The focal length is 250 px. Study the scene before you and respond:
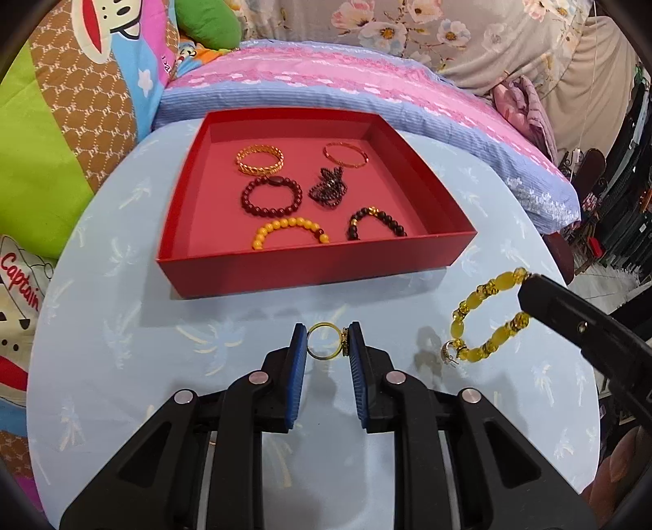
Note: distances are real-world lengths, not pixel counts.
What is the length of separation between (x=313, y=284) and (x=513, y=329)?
0.141 metres

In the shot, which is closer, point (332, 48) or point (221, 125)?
point (221, 125)

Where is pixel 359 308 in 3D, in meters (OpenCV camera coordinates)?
(0.025, 0.033, 0.187)

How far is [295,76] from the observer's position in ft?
1.416

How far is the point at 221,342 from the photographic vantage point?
0.156m

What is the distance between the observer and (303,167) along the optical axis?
0.913ft

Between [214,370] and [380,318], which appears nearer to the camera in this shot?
[214,370]

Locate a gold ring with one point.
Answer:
(325, 347)

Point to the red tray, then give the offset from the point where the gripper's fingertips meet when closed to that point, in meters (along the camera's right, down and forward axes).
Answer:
[318,263], offset (-0.005, -0.036, 0.034)

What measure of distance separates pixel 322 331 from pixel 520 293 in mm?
129

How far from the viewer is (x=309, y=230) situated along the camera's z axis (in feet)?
0.724

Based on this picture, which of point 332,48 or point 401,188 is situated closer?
point 401,188

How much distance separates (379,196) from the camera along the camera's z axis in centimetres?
26.7

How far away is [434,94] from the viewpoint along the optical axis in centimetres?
59.1

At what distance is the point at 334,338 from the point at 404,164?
0.710ft

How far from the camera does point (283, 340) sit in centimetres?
16.4

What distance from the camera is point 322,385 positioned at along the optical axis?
5.94 inches

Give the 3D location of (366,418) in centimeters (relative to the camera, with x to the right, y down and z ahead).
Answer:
(1.2, 4.7, 6.6)

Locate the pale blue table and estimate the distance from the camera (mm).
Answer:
(122, 367), 126 mm

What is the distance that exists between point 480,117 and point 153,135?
2.910ft

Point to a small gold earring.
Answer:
[325, 327]
